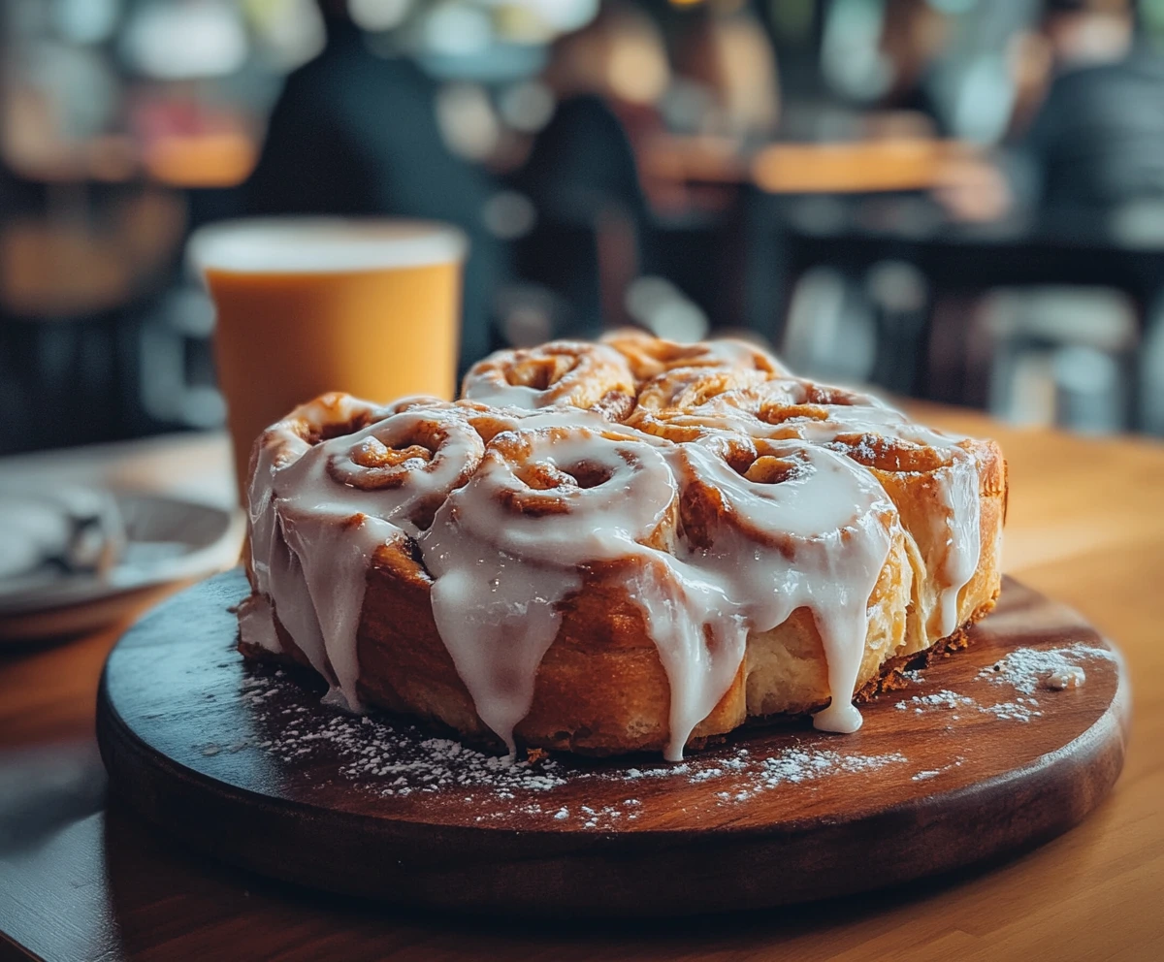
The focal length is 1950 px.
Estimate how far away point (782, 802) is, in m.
0.519
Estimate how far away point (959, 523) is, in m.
0.598
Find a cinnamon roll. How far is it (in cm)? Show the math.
Pixel: (618, 544)
Opposite edges: (251, 556), (996, 532)
Size in the image = √((996 − 251)² + (556 − 532)²) = 745 px
Actual size ≈ 21.7 cm
Distance = focal length × actual size ÷ size in the image = 1950 × 21.7 ÷ 745 = 56.8 cm
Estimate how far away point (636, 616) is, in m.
0.540
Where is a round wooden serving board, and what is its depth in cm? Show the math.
Pixel: (615, 815)
Opposite edges: (112, 780), (1117, 773)
Size in the image = √((1117 − 112)² + (780 − 773)²) = 1005 px
Actual size ≈ 27.6 cm
Distance = focal length × actual size ÷ size in the image = 1950 × 27.6 ÷ 1005 = 53.6 cm
